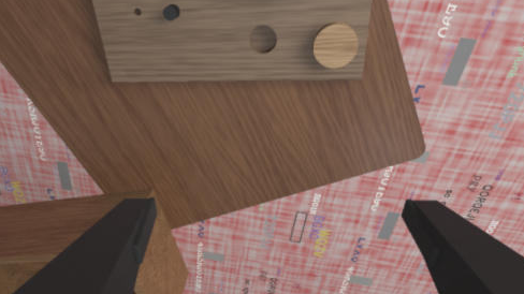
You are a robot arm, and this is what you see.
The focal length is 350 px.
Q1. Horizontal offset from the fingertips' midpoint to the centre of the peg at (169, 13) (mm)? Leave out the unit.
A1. 81

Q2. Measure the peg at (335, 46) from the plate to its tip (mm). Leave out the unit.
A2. 8

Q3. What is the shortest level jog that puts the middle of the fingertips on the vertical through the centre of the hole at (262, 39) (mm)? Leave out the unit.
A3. 17

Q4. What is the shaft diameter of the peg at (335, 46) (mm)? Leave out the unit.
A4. 29

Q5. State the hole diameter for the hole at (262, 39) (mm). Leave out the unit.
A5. 19

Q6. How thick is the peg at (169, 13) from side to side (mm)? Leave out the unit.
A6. 9

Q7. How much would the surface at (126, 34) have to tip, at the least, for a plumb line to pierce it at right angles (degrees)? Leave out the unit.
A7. 0

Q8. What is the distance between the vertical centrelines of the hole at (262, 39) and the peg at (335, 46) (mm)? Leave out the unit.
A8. 49

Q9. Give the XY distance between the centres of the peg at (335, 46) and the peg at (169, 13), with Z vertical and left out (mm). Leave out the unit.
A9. 112

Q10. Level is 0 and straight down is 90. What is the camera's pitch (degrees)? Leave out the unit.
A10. 59

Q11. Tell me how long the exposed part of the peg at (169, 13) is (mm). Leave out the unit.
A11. 9

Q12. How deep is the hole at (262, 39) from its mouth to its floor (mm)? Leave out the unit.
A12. 9

